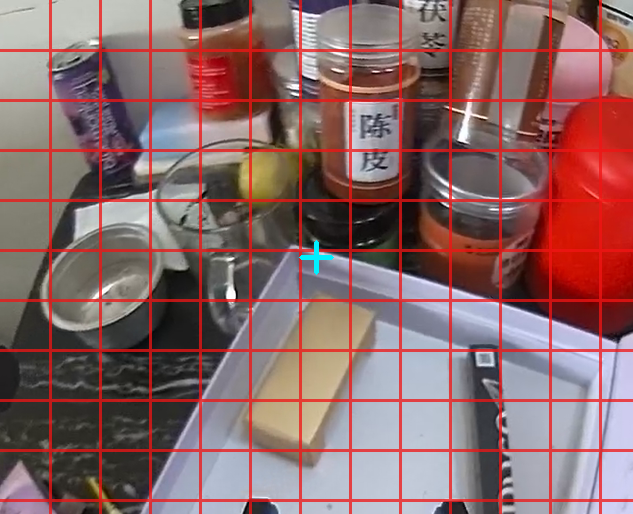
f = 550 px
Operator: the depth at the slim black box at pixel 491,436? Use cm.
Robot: 29.3 cm.
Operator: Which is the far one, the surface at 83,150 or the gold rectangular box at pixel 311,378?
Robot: The surface at 83,150.
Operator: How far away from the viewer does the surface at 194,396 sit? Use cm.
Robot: 36.4 cm.
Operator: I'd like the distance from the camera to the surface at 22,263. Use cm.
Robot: 69.2 cm.
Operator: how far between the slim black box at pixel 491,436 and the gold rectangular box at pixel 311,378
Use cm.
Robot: 11.2 cm.
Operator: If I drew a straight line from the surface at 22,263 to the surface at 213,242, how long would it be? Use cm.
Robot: 51.3 cm.
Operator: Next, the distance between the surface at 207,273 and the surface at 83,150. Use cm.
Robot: 24.8 cm.
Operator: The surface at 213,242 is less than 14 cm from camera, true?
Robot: No.
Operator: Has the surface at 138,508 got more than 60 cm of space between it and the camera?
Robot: No.
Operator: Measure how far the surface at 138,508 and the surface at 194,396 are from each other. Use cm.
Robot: 8.8 cm.
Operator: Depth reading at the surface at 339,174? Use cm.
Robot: 34.3 cm.
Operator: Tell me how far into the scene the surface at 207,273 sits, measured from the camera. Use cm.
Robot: 34.8 cm.
